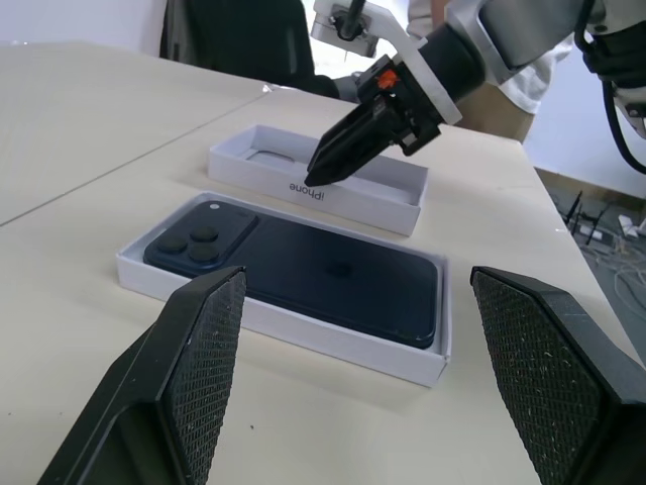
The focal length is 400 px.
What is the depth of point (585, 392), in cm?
6.1
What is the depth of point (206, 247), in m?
0.220
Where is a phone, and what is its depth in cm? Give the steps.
Location: (339, 280)
Edges: (166, 230), (439, 308)
Apparent size = sqrt((439 - 166)**2 + (308 - 230)**2) = 284 px
Physical size ~ 16.1 cm
Depth = focal length * physical size / apparent size = 400 * 16.1 / 284 = 22.7 cm
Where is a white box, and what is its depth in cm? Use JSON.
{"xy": [418, 366], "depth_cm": 18.7}
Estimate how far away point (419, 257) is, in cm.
25.6
